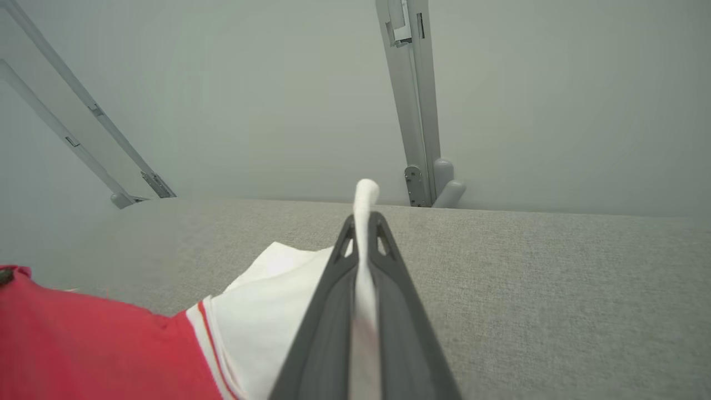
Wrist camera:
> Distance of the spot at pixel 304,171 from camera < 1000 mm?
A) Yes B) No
A
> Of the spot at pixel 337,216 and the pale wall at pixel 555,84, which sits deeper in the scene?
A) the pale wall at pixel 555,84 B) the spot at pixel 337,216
A
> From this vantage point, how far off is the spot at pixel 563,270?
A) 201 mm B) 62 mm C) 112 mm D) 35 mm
A
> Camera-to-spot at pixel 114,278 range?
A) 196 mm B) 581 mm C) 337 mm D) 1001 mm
C
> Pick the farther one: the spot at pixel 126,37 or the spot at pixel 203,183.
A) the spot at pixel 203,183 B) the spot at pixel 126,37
A
